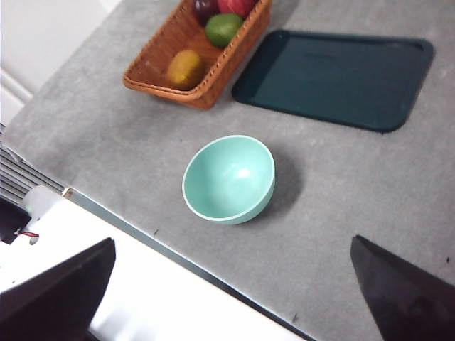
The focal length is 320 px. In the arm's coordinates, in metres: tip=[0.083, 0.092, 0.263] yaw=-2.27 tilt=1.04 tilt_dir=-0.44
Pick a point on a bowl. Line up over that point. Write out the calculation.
Bowl: at (228, 184)
Spot straight below the gripper: (334, 338)
Offset right in the picture ≈ -0.109 m
Offset up in the picture ≈ 0.193 m
Picture right, in the arm's axes = (cos(yaw), sin(yaw)) = (cos(-2.27), sin(-2.27)) = (-0.644, -0.765)
Picture up, in the arm's axes = (-sin(yaw), cos(yaw)) = (0.765, -0.644)
Move = offset right × picture right + offset up × picture up = -0.109 × (-0.644, -0.765) + 0.193 × (0.765, -0.644) = (0.218, -0.041) m
New position = tip + move = (0.083, 0.092) + (0.218, -0.041) = (0.301, 0.051) m
Length of the move = √(0.218² + (-0.041)²) = 0.222 m
Lined up to begin with (within 0.02 m)? 0.222 ≥ 0.02, so no
